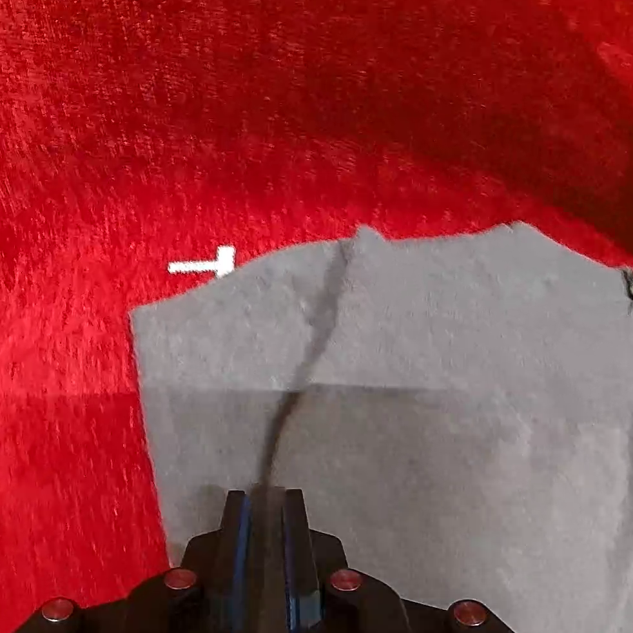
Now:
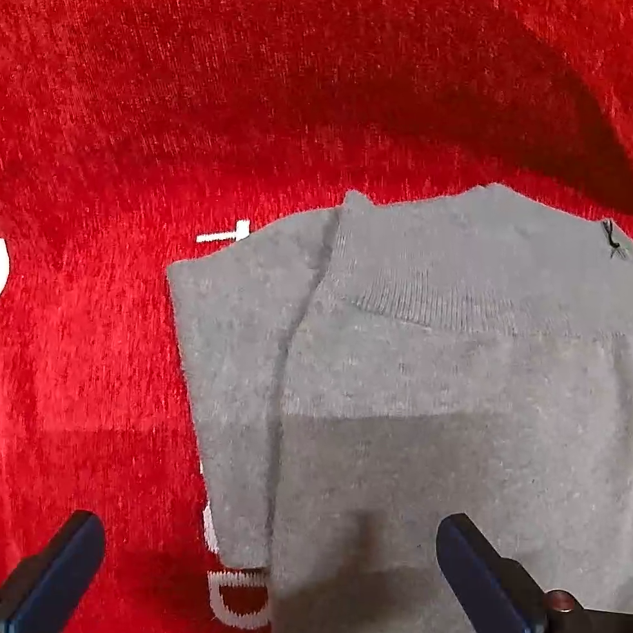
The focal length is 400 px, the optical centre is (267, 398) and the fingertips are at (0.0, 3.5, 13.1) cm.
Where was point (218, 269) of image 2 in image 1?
[195, 314]
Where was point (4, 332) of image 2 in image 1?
out of view
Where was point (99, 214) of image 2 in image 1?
[56, 226]
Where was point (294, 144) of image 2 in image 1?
[296, 155]
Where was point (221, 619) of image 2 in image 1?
out of view
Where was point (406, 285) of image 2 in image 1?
[421, 349]
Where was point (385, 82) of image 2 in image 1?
[422, 93]
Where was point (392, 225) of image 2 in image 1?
[408, 272]
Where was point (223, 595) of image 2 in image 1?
out of view
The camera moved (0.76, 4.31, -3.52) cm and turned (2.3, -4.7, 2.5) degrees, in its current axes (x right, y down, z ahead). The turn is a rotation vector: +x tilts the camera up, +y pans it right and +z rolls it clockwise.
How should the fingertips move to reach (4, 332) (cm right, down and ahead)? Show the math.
In image 1: out of view, so can't triangulate
Estimated depth ≈ 24.5 cm
Right of the camera ≈ -19.4 cm
Down from the camera ≈ -4.9 cm
From the fingertips = (right, down, depth) - fingertips = (-19.4, -4.9, 24.5) - (0.0, 3.5, 13.1) = (-19.4, -8.4, 11.4) cm
Between the fingers? no
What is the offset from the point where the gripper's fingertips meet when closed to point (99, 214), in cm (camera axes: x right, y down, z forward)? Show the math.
In image 1: (56, 226)
Lens distortion: too large to triangulate
Estimated depth ≈ 25.1 cm
Right of the camera ≈ -12.3 cm
Down from the camera ≈ -13.4 cm
From the fingertips = (right, down, depth) - fingertips = (-12.3, -13.4, 25.1) - (0.0, 3.5, 13.1) = (-12.3, -16.9, 12.0) cm
Between the fingers? no
